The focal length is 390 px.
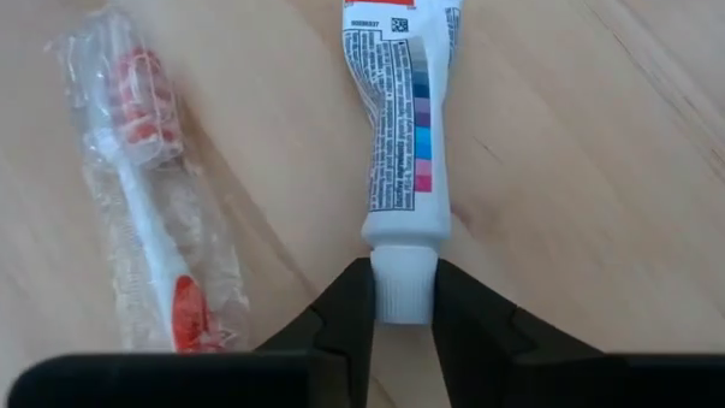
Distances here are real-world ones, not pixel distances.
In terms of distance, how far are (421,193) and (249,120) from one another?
5.9 cm

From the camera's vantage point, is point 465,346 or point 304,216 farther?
point 304,216

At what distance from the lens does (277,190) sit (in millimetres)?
116

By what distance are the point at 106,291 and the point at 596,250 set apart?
5.64 inches

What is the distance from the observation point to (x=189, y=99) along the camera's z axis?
4.74 inches

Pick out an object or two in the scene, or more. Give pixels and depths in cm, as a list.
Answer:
- wrapped red-and-white toothbrush (153, 220): 10.1 cm
- small white toothpaste tube (402, 136): 10.0 cm

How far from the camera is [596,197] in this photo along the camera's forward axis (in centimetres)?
12.0

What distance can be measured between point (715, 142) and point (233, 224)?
0.510 ft

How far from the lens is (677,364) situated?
34mm

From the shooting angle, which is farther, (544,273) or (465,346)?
(544,273)

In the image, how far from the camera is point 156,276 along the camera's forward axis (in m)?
0.10

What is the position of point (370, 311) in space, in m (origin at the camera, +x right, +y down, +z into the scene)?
(0.002, 0.025, 0.091)

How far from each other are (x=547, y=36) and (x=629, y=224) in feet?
0.22

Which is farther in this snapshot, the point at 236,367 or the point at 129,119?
the point at 129,119

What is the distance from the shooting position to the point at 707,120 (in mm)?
127

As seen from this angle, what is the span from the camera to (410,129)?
0.328ft

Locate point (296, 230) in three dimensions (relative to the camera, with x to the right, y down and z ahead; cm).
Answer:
(-1.9, 0.8, 11.4)

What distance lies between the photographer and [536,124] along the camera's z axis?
12.4 cm
